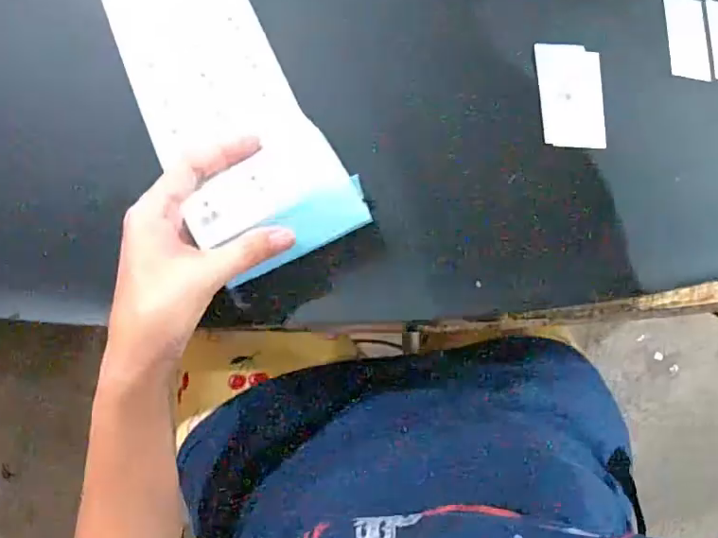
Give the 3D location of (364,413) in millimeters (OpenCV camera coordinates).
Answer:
(3, 108, 422)

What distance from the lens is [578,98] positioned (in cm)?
37.3

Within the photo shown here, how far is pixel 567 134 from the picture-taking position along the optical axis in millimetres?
372

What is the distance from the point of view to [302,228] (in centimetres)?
33.6

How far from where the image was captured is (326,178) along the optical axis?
1.117 ft

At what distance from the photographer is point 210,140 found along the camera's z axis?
337 mm

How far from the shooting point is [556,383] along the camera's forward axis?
45.2 centimetres

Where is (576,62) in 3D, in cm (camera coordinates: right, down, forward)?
(15.5, -14.5, 37.3)

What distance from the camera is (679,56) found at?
37.9 cm

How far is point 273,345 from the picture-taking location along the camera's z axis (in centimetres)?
45.2

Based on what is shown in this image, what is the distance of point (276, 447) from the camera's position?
41.7cm
